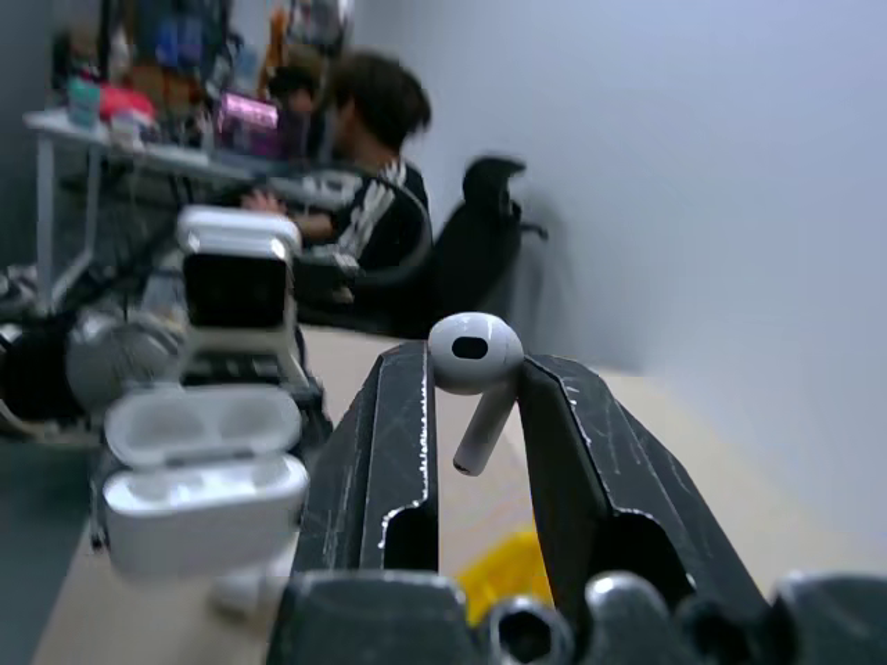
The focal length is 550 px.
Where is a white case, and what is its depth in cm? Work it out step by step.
Position in the image: (208, 498)
Opposite edges: (195, 390), (214, 573)
Apparent size = √((214 − 195)² + (573 − 390)²) = 184 px
Physical size ≈ 4.9 cm
Depth = focal length × physical size ÷ apparent size = 550 × 4.9 ÷ 184 = 14.6 cm
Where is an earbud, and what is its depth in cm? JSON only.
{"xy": [476, 352], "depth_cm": 9.7}
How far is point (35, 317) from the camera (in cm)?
31.0
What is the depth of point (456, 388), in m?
0.10
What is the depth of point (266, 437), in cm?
15.5
